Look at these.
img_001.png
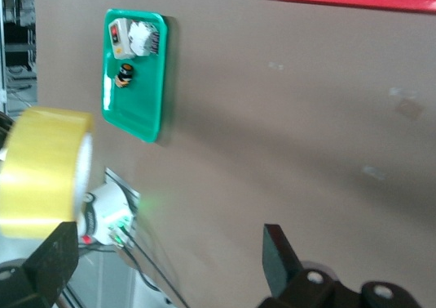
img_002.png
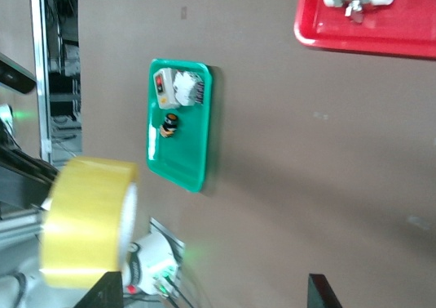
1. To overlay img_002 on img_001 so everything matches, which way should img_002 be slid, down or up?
up
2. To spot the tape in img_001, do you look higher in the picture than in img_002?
yes
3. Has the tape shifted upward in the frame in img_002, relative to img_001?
no
